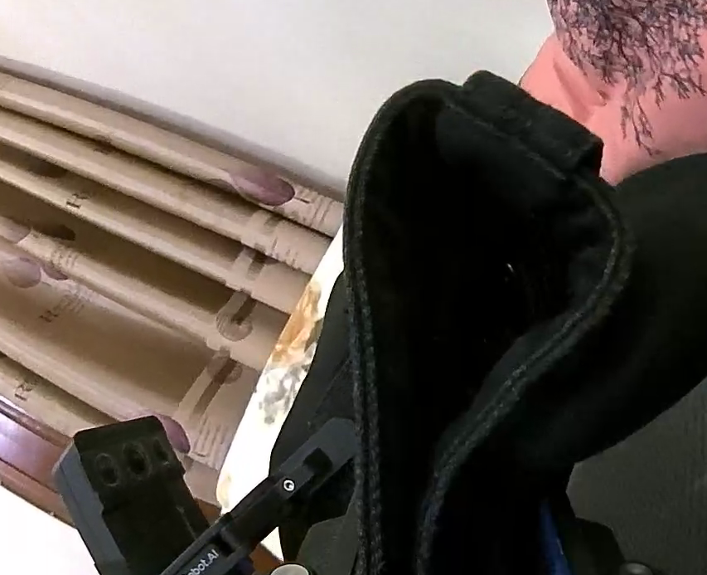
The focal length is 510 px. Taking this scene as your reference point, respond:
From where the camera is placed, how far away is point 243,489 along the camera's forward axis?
0.757 meters

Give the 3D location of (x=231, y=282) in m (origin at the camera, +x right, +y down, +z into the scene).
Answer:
(-0.252, -0.014, 1.031)

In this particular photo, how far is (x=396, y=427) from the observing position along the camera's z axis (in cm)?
8.0

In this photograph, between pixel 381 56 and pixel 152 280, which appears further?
pixel 152 280

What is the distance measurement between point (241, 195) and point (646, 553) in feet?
3.328

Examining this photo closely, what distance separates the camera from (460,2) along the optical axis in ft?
1.437

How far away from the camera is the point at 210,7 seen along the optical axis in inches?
24.35

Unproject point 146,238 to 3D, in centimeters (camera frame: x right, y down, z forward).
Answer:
(-44.1, -11.0, 101.5)

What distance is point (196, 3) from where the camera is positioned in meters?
0.620

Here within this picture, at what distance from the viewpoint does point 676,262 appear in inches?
2.90

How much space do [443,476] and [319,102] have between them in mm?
776

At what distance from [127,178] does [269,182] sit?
32.4 cm

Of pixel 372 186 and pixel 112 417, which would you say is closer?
pixel 372 186

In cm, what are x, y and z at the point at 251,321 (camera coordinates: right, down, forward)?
(-21.3, 6.7, 104.7)

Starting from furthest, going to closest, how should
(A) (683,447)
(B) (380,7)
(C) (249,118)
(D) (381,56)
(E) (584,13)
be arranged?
(C) (249,118) > (D) (381,56) > (B) (380,7) > (E) (584,13) > (A) (683,447)

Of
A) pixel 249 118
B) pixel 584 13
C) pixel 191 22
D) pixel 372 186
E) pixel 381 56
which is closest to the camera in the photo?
pixel 372 186

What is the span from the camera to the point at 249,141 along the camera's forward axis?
41.66 inches

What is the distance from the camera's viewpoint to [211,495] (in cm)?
99.1

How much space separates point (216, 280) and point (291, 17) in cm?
59.3

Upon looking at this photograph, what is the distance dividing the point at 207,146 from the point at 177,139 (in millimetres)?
108

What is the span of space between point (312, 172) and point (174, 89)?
0.352m

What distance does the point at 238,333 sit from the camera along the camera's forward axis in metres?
1.032
